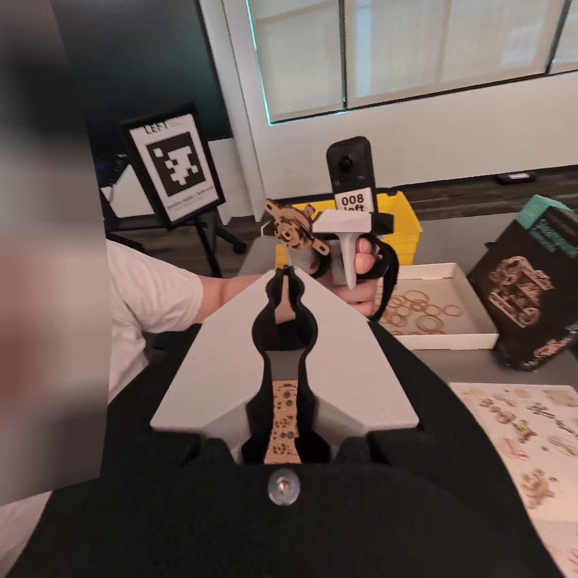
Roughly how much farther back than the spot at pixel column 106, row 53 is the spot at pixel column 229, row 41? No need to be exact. About 104 cm
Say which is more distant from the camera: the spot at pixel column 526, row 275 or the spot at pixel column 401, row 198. The spot at pixel column 401, row 198
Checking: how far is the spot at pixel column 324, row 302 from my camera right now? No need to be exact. About 11 cm
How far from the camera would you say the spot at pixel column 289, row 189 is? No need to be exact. About 295 cm
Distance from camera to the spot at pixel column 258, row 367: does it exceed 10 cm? No
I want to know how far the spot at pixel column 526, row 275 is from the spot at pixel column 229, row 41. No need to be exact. About 283 cm
